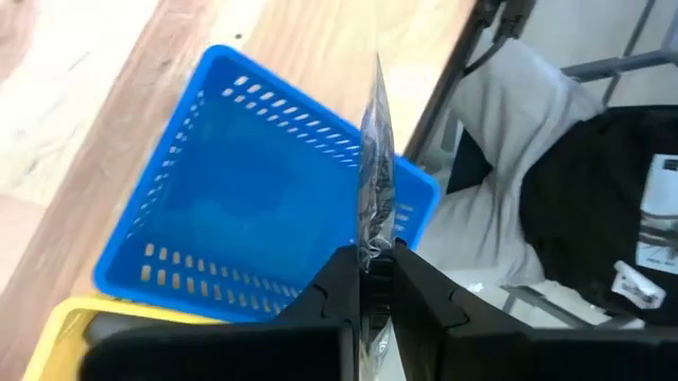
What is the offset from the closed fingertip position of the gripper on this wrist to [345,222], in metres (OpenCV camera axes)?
(-0.007, 0.001, 0.135)

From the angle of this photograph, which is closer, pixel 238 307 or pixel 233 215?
pixel 238 307

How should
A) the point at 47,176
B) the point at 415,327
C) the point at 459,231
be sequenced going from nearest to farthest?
the point at 415,327, the point at 47,176, the point at 459,231

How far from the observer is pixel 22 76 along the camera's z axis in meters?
0.146

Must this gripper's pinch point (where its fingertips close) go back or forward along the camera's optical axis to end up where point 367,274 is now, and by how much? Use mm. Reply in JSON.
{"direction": "back", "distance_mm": 20}

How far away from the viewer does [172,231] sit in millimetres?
190

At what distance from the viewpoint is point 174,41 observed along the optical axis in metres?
0.171

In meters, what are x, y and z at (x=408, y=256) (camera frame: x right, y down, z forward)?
(0.018, 0.017, 0.094)

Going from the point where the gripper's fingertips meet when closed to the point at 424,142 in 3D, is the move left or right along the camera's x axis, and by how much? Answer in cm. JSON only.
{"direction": "right", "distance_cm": 5.3}

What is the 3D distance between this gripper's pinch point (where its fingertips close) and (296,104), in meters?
0.088

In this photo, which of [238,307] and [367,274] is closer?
[367,274]

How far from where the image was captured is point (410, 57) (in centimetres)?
24.1

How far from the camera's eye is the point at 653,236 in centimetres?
48.6

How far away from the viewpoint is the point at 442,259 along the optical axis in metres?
0.656

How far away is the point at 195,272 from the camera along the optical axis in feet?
0.576

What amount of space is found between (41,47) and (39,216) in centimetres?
7.6

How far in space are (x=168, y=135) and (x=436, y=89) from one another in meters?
0.194

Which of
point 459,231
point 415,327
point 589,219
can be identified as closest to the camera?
point 415,327

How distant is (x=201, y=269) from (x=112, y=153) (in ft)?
0.238

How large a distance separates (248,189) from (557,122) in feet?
2.046

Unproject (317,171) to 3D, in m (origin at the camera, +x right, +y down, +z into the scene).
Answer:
(-0.016, -0.015, 0.227)

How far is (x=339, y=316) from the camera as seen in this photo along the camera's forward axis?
0.202 ft

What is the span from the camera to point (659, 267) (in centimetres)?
47.8

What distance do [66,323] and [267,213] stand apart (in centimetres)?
10.9

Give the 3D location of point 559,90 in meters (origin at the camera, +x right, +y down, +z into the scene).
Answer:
(0.402, -0.191, 0.627)

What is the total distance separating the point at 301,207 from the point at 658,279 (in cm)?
54.8

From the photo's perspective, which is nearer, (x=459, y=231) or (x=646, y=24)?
(x=459, y=231)
